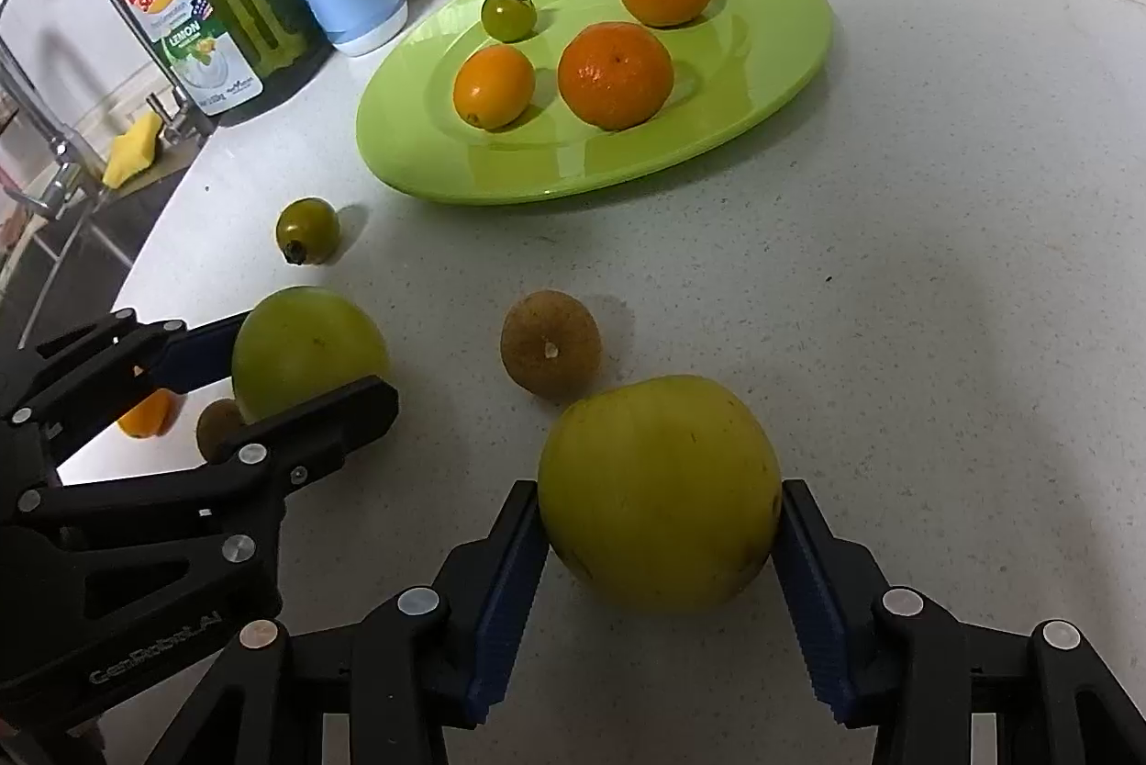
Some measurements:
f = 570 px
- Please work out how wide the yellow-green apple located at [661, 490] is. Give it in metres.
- 0.046 metres
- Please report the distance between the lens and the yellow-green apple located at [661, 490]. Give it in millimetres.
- 94 millimetres
